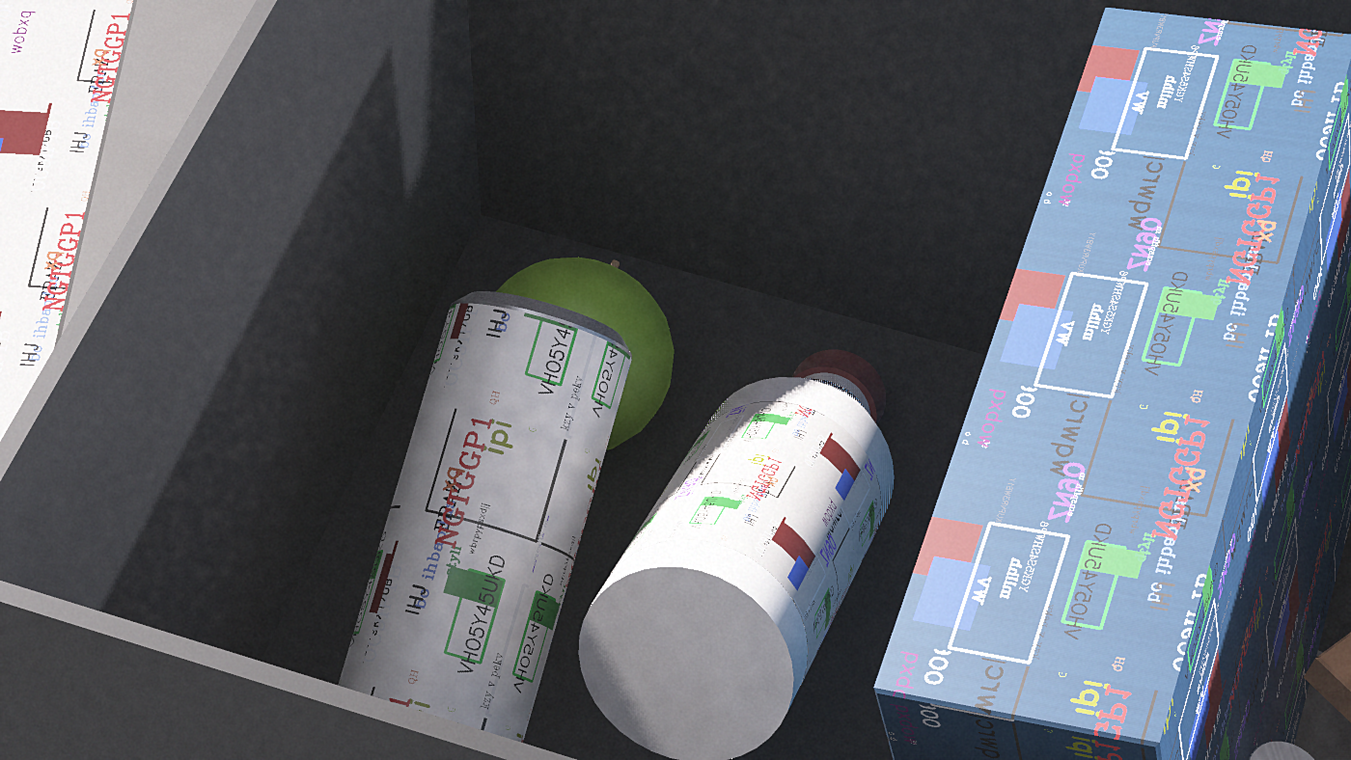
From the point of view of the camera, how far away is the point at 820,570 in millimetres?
817

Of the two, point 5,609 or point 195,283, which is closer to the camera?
point 5,609

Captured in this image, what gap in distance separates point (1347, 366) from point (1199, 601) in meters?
0.182

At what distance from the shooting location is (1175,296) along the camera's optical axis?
72.4 cm

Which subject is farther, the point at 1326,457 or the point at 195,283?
the point at 1326,457

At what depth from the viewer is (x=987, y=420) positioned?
2.339ft

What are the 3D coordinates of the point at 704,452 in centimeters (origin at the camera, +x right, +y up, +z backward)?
(0.8, -2.0, -85.1)

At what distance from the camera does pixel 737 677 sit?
0.792 meters

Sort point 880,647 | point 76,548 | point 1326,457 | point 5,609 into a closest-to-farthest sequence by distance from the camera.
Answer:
1. point 5,609
2. point 76,548
3. point 1326,457
4. point 880,647

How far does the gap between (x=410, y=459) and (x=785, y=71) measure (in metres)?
0.160

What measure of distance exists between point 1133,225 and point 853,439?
0.500 feet

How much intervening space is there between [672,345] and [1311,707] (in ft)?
0.706

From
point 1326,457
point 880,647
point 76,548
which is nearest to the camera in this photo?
point 76,548

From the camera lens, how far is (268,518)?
87.0 centimetres

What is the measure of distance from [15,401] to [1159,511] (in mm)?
1251

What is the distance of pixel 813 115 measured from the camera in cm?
90.7

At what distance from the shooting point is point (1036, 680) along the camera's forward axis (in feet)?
2.194

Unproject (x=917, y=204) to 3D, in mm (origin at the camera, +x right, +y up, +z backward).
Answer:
(72, 52, -923)

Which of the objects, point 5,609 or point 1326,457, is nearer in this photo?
point 5,609

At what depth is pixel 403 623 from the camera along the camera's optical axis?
32.58 inches

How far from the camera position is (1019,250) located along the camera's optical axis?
3.030 ft

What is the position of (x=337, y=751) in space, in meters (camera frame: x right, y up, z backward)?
(-0.072, -0.080, -0.660)

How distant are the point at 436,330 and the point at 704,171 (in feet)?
0.333
